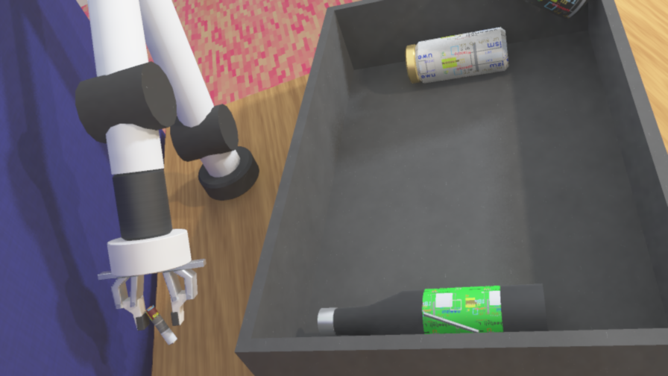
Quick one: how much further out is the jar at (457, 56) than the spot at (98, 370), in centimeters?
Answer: About 24.0 centimetres.
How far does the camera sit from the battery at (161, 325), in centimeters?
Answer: About 61.2 centimetres.
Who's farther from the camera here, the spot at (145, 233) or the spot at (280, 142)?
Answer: The spot at (280, 142).
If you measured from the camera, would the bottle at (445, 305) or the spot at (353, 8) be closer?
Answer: The bottle at (445, 305).
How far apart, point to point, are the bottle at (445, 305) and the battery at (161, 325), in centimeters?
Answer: About 29.3 centimetres.
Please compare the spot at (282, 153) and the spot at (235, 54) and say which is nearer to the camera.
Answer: The spot at (282, 153).
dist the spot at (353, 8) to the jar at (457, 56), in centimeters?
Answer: About 18.5 centimetres.
